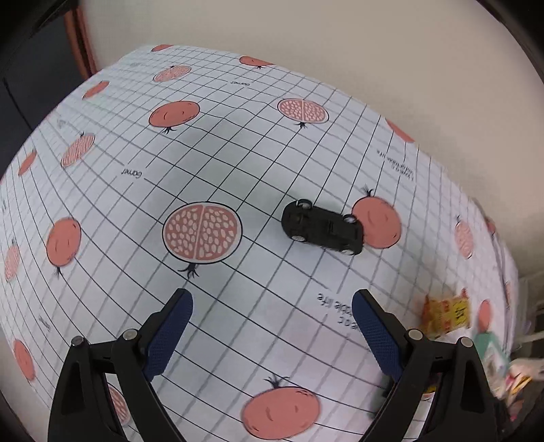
Q: which is deeper the surface at [247, 193] or the surface at [404, 177]
A: surface at [404, 177]
Q: Report the depth value at the surface at [158, 209]. In metres, please.
A: 0.185
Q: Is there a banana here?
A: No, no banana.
Q: What is the range offset of the surface at [255, 82] behind the surface at [177, 226]? In metres, please.
A: 0.092
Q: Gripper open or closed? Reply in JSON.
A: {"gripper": "open"}
Q: whats closer to the camera the point seen at [322, 227] or the gridded tablecloth seen at [238, 163]
A: point seen at [322, 227]
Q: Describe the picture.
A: A black gripper reaches over a white tablecloth with a grid and reddish round fruit-like prints, with a small black object near the middle and a few other items at the right edge.
